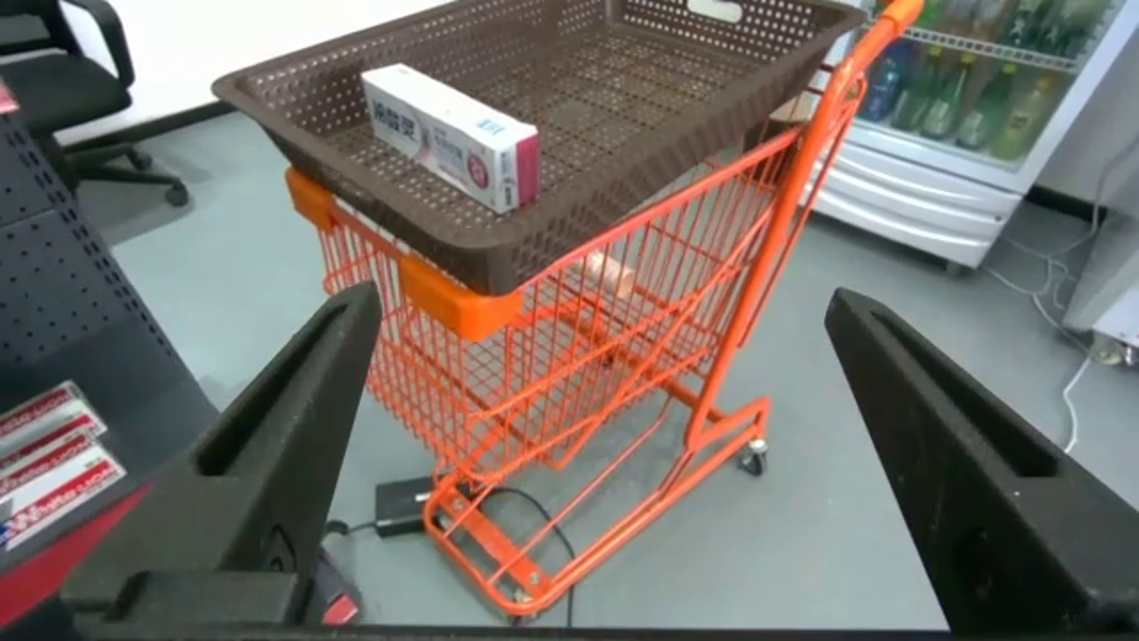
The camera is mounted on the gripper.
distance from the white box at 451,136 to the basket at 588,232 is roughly 13.1 centimeters
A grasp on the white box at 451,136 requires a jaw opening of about 6.9 centimeters.
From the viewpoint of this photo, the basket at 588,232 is 39.7 centimeters away.
